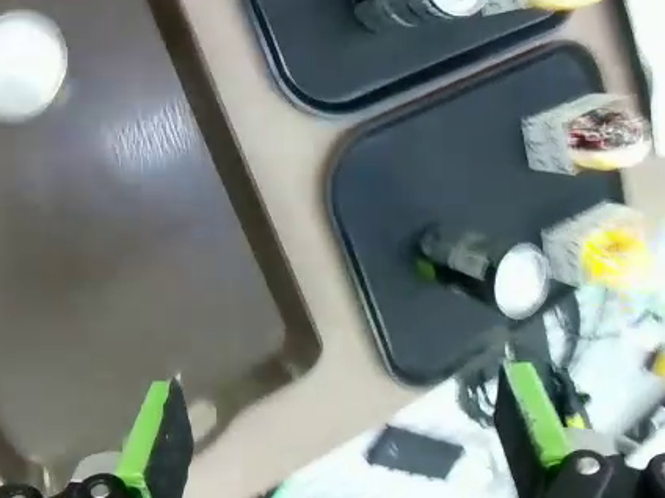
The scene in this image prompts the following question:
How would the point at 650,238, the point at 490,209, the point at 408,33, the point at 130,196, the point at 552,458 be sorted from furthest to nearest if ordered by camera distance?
the point at 650,238 > the point at 490,209 > the point at 408,33 > the point at 130,196 > the point at 552,458

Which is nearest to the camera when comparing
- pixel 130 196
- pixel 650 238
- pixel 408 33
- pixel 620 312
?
pixel 130 196

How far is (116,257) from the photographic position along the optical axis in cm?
39.3

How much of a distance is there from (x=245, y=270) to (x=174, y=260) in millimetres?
56

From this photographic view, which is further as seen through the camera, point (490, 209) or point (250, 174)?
point (490, 209)

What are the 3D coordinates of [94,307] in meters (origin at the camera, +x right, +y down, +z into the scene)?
(-0.176, 0.044, 0.394)

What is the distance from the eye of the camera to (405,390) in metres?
0.535

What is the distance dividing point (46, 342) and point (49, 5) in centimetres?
24.4

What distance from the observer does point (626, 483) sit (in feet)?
0.297

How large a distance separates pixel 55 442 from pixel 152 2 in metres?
0.348

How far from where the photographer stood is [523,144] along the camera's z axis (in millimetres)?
526

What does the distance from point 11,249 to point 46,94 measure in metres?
0.162

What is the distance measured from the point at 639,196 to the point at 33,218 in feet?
2.124

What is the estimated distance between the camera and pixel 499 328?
569mm

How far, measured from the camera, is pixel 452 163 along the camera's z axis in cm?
49.5

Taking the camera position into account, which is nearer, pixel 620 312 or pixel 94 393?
pixel 94 393

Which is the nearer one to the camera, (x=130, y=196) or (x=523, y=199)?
(x=130, y=196)

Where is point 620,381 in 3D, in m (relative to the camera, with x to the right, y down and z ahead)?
(0.544, 0.254, 0.961)

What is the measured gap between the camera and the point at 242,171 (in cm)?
41.8

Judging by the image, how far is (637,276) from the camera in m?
0.501

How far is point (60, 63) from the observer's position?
0.248m

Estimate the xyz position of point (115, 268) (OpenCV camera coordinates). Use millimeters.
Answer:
(-159, 15, 394)
